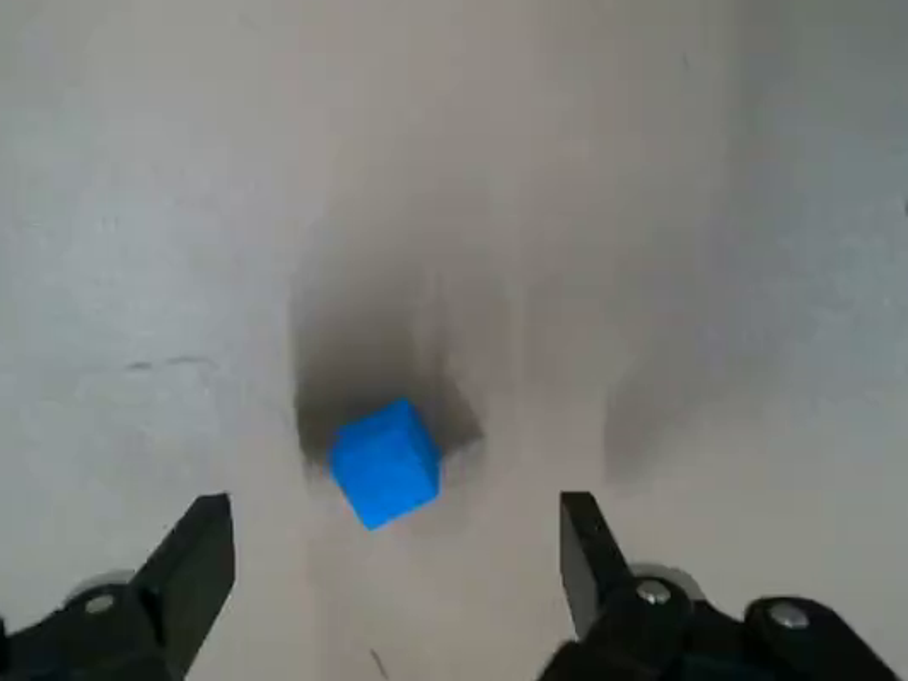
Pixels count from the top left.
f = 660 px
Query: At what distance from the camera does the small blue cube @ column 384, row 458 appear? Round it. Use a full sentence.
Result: From the viewpoint of this photo, the small blue cube @ column 384, row 458 is 15 cm away.
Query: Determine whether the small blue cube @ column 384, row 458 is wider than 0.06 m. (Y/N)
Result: N
